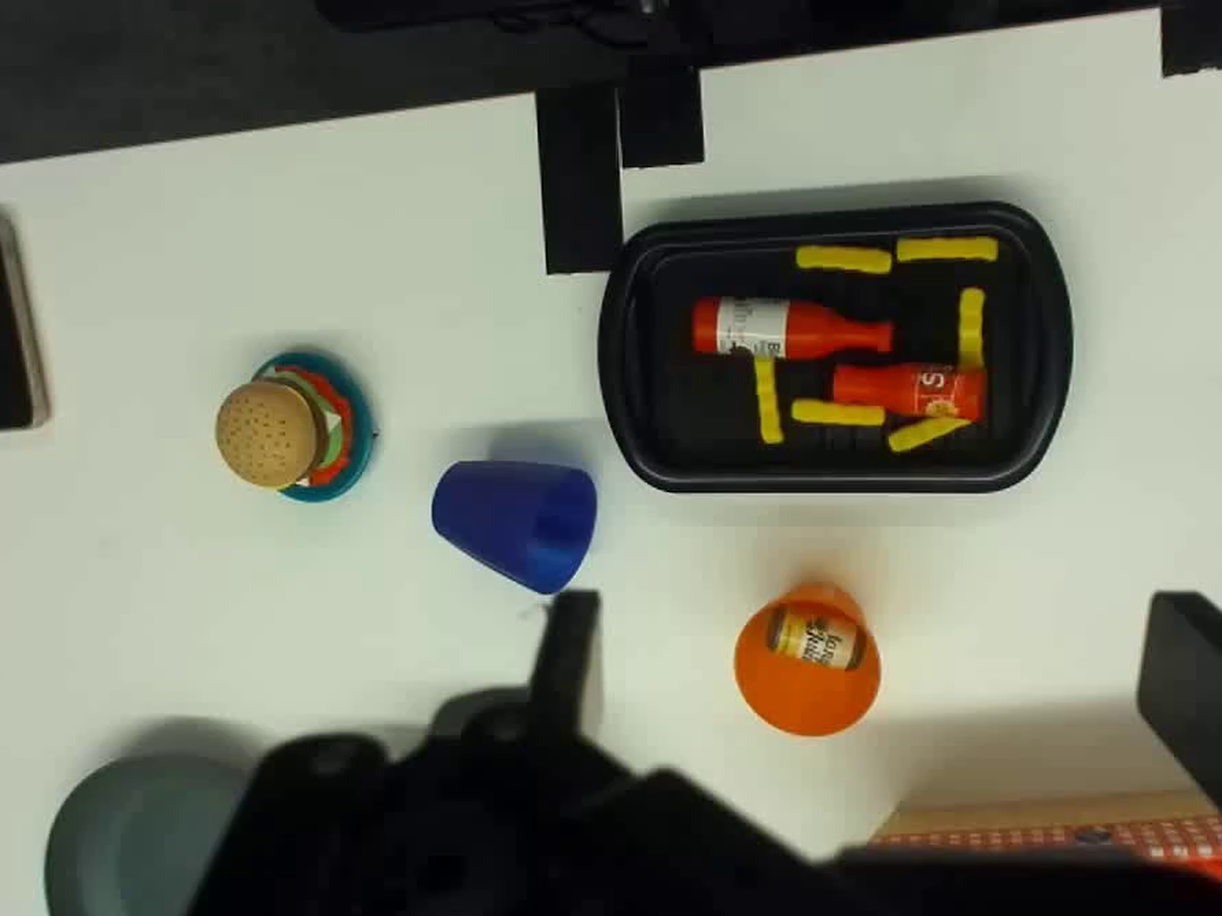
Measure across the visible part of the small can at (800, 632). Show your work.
Actual span ≈ 5.4 cm
Endpoints: (767, 624), (862, 648)
Span in pixels = √((862 − 767)² + (648 − 624)²) = 98 px
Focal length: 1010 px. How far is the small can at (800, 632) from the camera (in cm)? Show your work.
Distance from the camera = focal length × actual span / span in pixels = 1010 × 5.4 / 98 = 55.7 cm
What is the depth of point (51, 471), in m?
0.732
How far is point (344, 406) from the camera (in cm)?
65.1
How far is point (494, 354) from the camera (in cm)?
63.1
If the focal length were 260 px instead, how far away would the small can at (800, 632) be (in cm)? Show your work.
Distance from the camera = focal length × actual span / span in pixels = 260 × 5.4 / 98 = 14.3 cm
